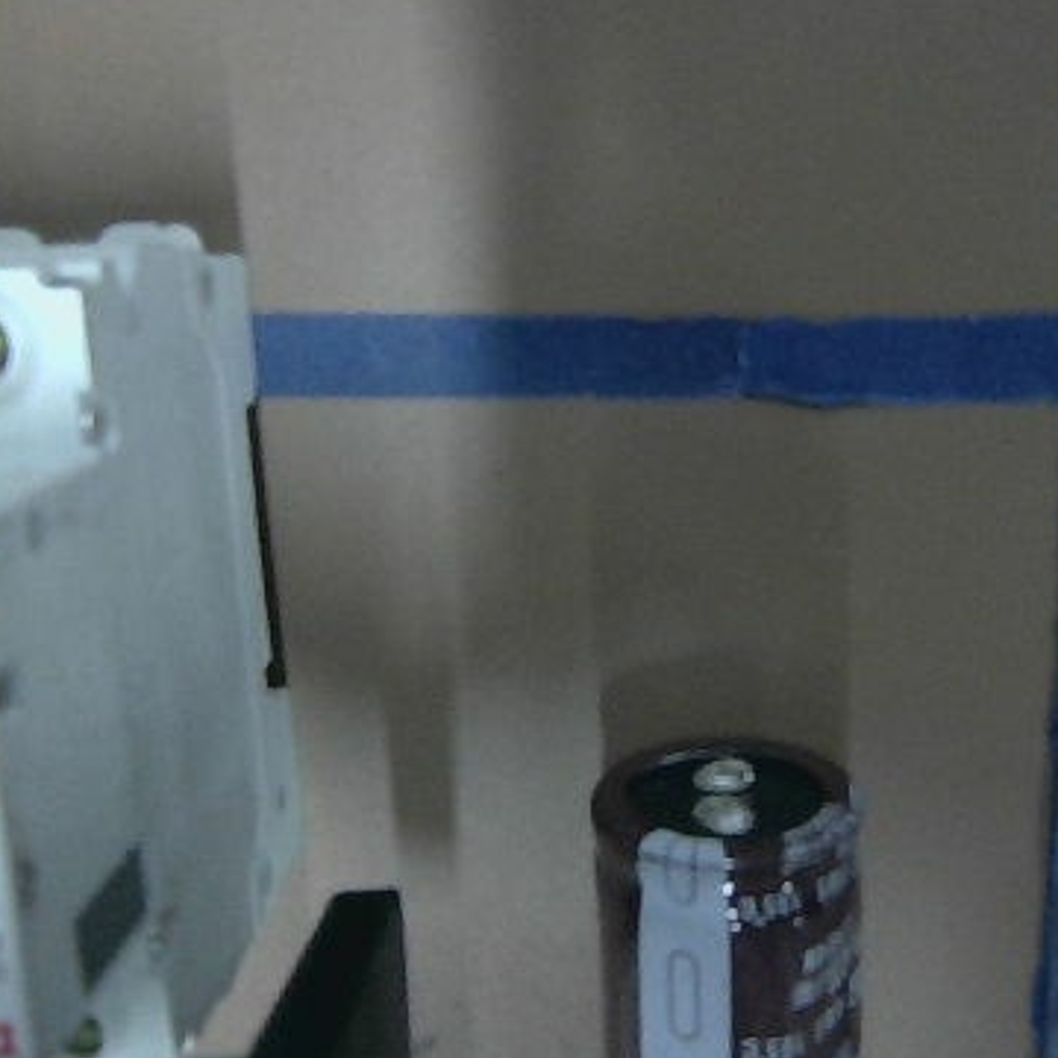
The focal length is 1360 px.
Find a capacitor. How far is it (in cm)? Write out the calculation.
Position in the image: (721, 836)
Edge pixels: (603, 942), (856, 937)
Size in pixels = √((856 - 603)² + (942 - 937)²) = 253 px
Real size ≈ 2.8 cm
Distance from the camera = focal length · real size / size in pixels = 1360 · 2.8 / 253 = 15.1 cm
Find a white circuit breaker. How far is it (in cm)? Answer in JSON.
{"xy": [16, 830], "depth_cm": 10.4}
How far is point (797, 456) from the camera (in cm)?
16.2
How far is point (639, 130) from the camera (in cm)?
15.5
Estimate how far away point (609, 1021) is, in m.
0.153
